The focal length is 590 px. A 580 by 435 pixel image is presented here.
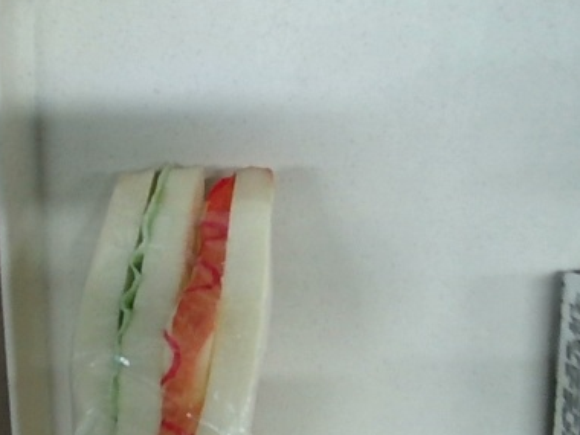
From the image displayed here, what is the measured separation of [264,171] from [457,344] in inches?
3.75

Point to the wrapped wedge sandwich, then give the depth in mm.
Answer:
[177,342], 132 mm

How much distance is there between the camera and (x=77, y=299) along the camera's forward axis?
0.20 metres

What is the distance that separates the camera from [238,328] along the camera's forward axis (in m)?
0.14

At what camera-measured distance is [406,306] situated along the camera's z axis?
0.21 meters

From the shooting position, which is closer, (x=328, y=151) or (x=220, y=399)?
(x=220, y=399)

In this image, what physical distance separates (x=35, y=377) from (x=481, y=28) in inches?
7.51

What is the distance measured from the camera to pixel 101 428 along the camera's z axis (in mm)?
120

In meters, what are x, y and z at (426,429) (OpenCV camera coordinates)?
(0.051, 0.080, 0.223)

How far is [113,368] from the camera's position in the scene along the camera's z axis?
12.7 cm

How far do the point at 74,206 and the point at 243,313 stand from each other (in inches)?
3.27

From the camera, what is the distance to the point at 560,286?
0.703ft

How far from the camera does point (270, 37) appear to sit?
0.19 metres

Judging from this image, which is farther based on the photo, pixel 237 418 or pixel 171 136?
pixel 171 136

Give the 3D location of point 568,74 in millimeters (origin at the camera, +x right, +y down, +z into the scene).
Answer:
(87, -45, 199)

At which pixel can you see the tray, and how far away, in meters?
(383, 52), 0.191 meters

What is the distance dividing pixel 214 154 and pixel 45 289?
0.07 m

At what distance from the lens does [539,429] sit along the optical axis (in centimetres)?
22.7

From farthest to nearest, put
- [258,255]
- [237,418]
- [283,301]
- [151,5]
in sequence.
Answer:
1. [283,301]
2. [151,5]
3. [258,255]
4. [237,418]
